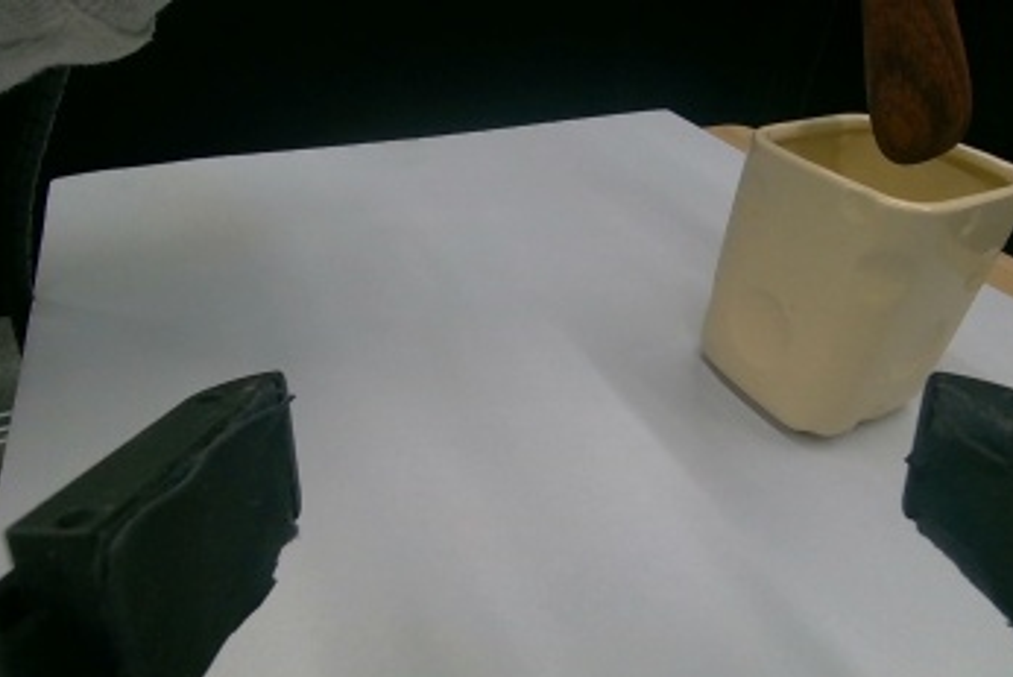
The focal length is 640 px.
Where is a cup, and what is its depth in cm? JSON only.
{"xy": [865, 238], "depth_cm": 21.1}
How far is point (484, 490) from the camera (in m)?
0.240
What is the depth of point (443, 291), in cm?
34.3
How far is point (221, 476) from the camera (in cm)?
7.1
